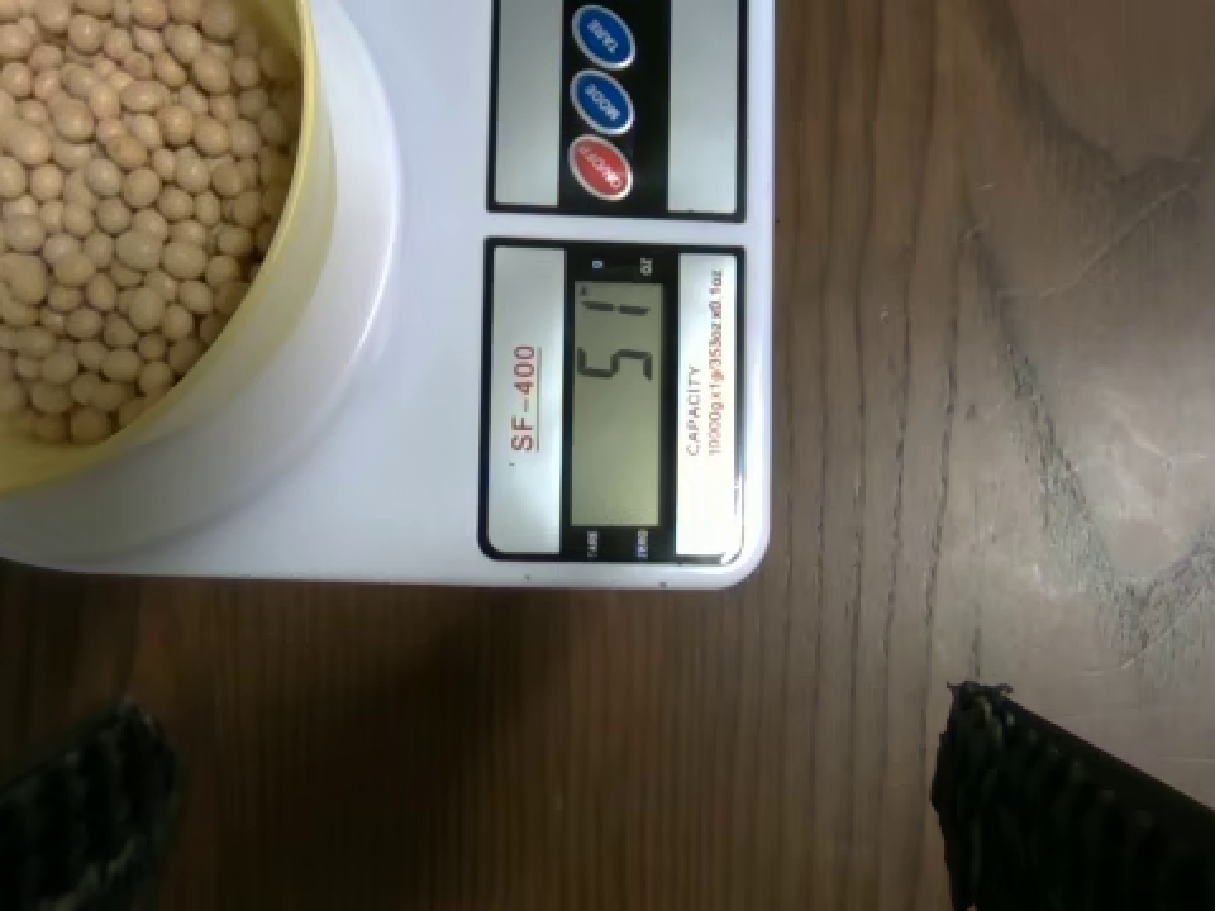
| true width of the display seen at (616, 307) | 0.018 m. |
